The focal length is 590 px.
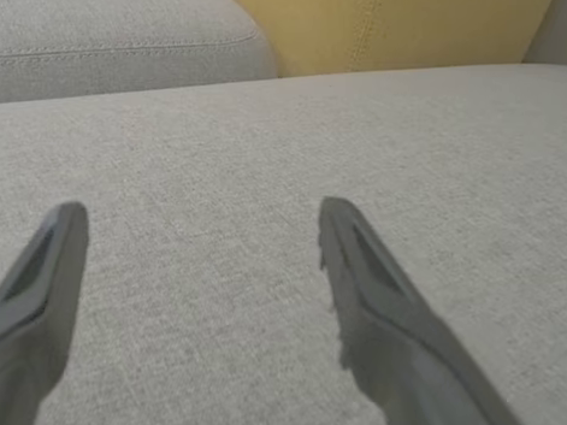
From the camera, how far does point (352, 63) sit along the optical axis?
590mm

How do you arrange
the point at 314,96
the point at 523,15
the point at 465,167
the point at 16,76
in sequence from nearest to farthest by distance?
the point at 465,167, the point at 314,96, the point at 16,76, the point at 523,15

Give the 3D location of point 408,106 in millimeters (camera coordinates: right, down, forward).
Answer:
(78, -67, 379)

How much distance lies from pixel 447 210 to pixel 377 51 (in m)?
0.352

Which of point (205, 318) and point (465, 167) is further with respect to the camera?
point (465, 167)

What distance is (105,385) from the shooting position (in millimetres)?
156

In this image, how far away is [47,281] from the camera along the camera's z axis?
0.257 ft

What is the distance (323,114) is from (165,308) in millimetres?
189

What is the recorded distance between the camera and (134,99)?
321 mm

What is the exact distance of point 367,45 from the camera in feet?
1.900

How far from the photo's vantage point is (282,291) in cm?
20.2

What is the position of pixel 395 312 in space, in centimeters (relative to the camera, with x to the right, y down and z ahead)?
(1.4, 1.3, 7.9)

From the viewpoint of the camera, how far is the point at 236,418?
15.9 centimetres

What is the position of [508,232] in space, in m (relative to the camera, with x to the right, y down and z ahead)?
(0.095, 0.008, 0.266)

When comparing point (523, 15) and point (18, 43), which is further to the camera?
point (523, 15)

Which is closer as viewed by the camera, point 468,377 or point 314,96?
point 468,377

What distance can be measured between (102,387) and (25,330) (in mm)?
91

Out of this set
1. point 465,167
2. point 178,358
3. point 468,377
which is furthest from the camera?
point 465,167

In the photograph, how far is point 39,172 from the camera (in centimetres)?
22.9

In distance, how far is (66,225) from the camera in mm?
89

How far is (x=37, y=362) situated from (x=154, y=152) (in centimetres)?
19.5

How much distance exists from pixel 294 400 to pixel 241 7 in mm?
527

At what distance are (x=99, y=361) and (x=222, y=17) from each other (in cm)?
45.4
